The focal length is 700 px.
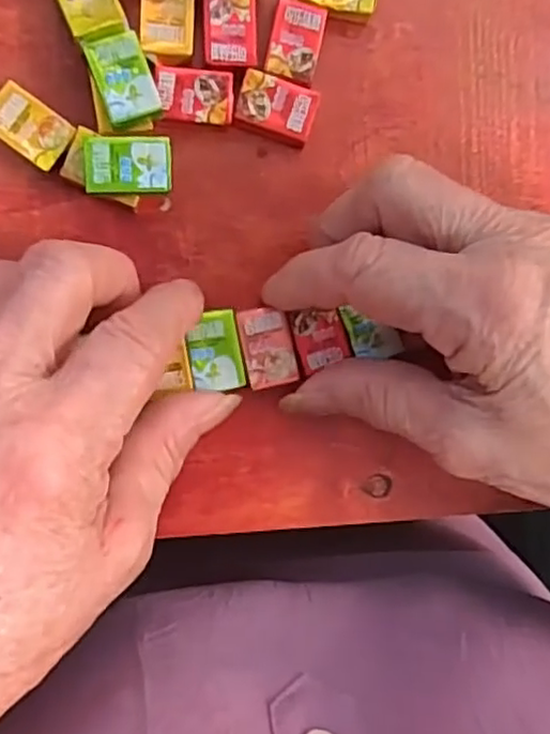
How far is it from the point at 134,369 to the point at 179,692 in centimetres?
11.3

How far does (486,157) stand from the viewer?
0.790ft

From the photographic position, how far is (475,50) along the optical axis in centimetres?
23.9

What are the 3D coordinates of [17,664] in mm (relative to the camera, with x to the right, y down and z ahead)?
(-62, 71, 167)

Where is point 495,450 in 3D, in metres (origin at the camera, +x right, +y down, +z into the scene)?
(0.059, 0.022, 0.187)

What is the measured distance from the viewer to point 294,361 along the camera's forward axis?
224 millimetres

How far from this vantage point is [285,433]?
23.1 centimetres

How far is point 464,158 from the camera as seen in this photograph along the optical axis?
240mm

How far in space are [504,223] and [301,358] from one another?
0.075 meters

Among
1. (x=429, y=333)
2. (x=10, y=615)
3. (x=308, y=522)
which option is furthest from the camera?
(x=308, y=522)

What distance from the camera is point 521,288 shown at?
16.9 centimetres

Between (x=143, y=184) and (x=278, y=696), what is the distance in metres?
0.171

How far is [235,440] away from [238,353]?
3.0 cm

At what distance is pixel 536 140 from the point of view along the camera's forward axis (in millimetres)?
243

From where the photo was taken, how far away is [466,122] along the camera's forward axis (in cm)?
23.9

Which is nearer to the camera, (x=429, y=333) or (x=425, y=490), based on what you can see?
(x=429, y=333)

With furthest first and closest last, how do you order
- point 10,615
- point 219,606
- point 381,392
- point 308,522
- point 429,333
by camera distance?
point 219,606, point 308,522, point 381,392, point 429,333, point 10,615

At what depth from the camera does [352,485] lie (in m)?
0.236

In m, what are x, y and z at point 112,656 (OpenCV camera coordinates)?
(-0.055, 0.098, 0.235)

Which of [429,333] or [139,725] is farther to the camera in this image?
[139,725]

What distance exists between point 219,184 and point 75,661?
167mm

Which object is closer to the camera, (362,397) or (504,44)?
(362,397)

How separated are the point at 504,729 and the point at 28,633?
0.470 ft
